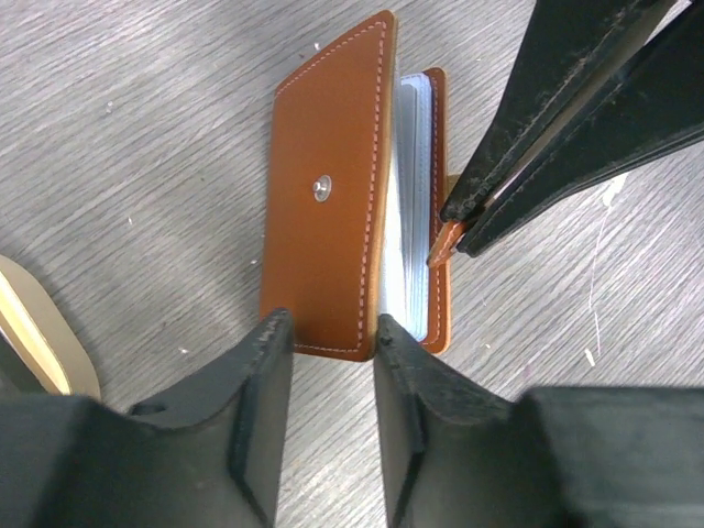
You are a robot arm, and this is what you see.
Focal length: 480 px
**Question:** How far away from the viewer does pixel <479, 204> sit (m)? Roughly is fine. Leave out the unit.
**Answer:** 0.12

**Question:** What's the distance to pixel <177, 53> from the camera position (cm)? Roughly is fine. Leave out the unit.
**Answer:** 20

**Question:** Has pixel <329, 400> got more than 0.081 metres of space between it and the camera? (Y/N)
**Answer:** Y

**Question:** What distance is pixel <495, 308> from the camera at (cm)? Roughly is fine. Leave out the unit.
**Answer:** 22

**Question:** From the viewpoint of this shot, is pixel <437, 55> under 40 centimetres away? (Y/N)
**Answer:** Y

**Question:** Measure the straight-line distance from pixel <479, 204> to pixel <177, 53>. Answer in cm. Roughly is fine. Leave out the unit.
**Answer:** 15

